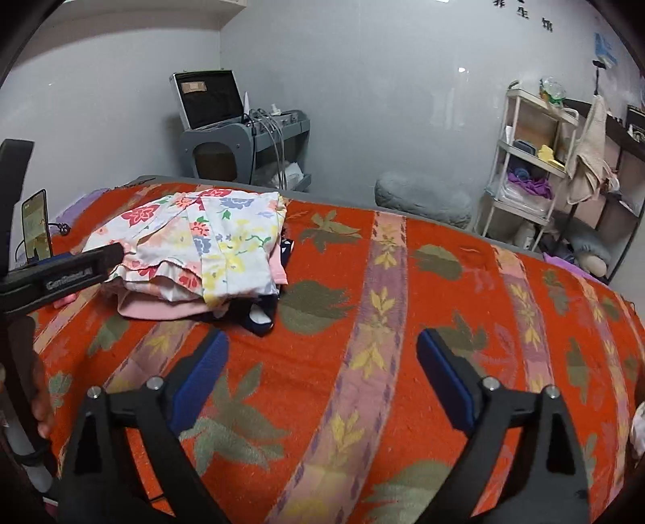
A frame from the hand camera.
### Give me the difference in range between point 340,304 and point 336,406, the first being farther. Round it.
9cm.

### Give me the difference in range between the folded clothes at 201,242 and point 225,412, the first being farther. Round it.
8cm.

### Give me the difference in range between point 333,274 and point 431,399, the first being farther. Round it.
13cm.

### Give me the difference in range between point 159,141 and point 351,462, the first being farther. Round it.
70cm.

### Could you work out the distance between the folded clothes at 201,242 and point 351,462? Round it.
28cm.

